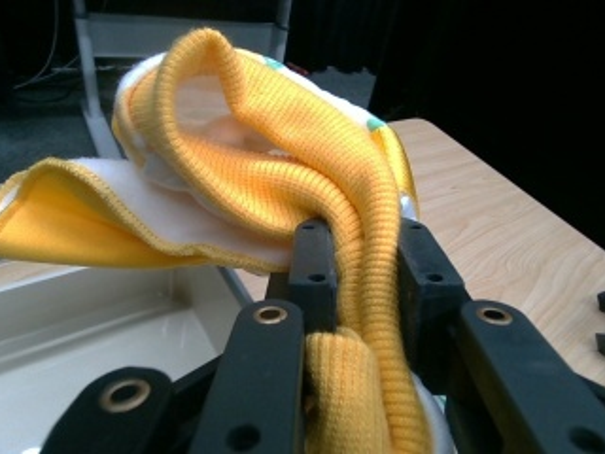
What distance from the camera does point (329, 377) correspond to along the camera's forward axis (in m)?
0.071

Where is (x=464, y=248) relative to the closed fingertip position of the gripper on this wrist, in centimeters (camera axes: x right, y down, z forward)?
(17.8, 1.8, 36.5)

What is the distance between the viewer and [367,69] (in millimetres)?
2690

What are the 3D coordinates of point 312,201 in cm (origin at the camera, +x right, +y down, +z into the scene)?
(0.3, -0.7, 10.7)

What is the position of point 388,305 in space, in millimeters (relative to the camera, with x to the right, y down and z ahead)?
(18, 17, 87)

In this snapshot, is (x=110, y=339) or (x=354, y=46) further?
(x=354, y=46)

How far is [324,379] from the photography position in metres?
0.071

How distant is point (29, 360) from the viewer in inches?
11.23

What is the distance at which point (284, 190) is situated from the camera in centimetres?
10.9

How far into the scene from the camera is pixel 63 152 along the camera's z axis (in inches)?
57.41

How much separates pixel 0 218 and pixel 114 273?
0.216 meters

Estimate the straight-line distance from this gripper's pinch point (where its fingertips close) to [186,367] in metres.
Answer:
0.238

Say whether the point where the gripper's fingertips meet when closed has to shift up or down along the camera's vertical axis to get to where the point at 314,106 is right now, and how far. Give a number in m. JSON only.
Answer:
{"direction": "up", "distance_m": 0.040}

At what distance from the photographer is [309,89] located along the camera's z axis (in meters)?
0.115

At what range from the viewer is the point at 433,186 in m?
0.563

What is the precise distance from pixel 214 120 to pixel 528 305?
43.0 cm

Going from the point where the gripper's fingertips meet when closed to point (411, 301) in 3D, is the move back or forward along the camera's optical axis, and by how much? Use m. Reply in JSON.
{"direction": "back", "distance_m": 0.032}

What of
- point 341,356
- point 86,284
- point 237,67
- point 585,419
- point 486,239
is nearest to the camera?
point 585,419

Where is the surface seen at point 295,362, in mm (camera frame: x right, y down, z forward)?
(-1, 20, 61)

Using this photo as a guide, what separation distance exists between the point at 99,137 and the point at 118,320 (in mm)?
1352

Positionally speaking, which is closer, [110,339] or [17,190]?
[17,190]

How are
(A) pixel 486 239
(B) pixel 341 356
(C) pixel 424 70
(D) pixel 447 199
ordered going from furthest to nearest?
(C) pixel 424 70 → (D) pixel 447 199 → (A) pixel 486 239 → (B) pixel 341 356

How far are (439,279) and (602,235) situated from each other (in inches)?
42.89

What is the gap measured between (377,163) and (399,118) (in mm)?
1528

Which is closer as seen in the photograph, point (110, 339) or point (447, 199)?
point (110, 339)

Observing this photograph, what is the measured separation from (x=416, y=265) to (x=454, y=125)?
52.51 inches

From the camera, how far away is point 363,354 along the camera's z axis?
7.5 cm
